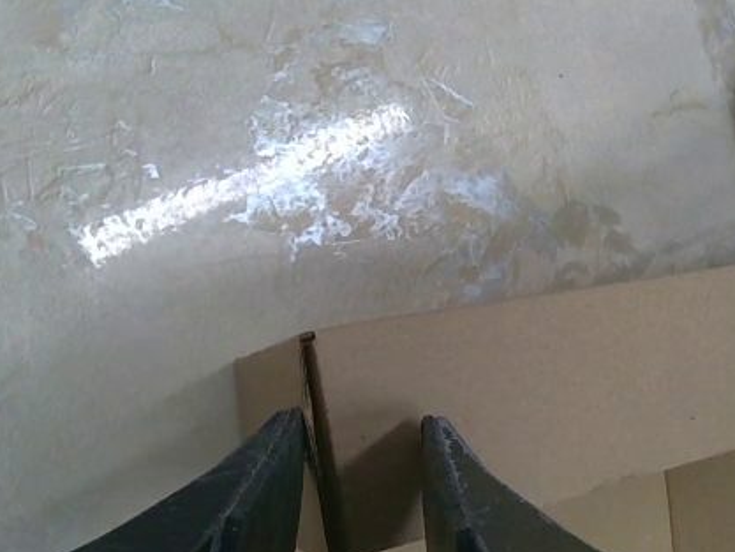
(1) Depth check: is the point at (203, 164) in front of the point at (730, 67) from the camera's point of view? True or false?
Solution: True
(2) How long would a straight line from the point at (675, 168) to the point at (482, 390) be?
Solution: 19.6cm
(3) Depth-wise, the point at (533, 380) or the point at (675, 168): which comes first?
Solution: The point at (533, 380)
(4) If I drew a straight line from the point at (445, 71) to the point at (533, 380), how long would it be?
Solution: 14.4cm
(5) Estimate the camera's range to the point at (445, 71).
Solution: 26.2cm
